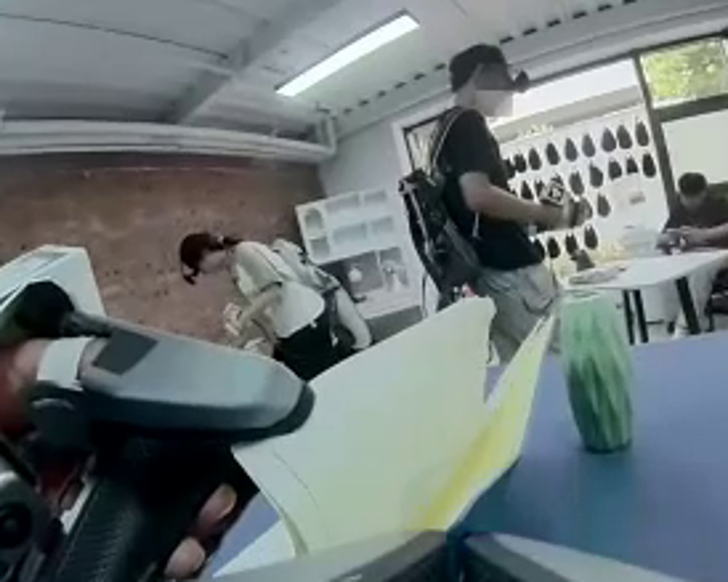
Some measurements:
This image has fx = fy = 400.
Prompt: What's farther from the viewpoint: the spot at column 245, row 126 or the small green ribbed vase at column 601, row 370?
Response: the spot at column 245, row 126

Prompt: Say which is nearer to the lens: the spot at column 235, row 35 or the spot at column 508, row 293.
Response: the spot at column 508, row 293

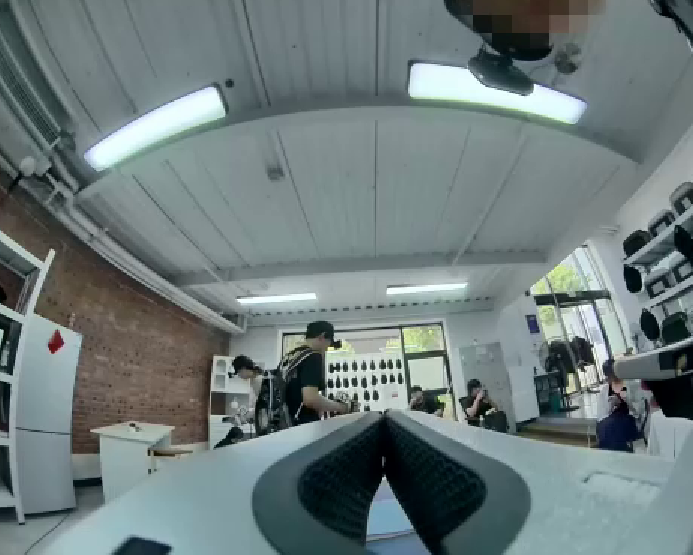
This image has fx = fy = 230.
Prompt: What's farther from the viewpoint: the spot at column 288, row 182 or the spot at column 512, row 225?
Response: the spot at column 512, row 225

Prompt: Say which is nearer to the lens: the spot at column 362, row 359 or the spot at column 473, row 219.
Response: the spot at column 473, row 219

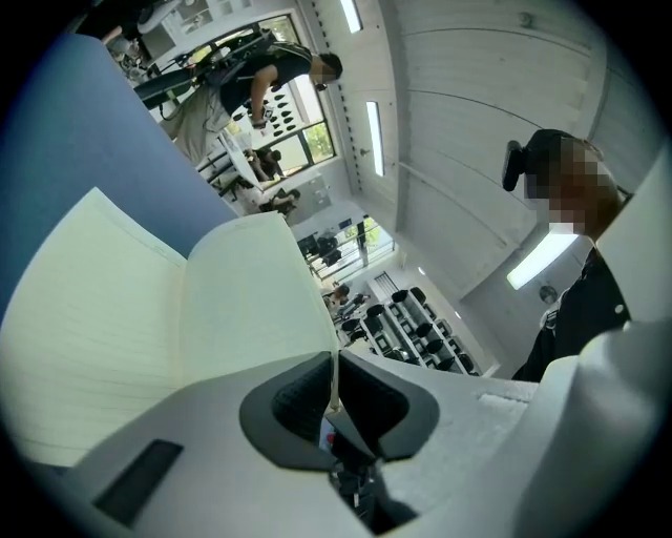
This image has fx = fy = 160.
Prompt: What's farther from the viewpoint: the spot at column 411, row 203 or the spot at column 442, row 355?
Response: the spot at column 411, row 203

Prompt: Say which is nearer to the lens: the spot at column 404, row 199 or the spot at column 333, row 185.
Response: the spot at column 404, row 199

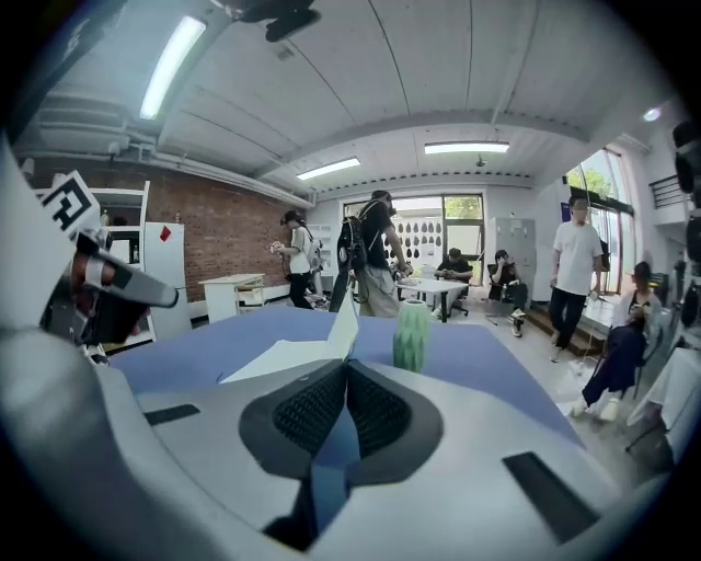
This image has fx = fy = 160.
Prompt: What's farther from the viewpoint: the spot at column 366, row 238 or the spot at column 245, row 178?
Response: the spot at column 245, row 178

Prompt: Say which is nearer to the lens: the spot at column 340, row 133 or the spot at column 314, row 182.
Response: the spot at column 340, row 133

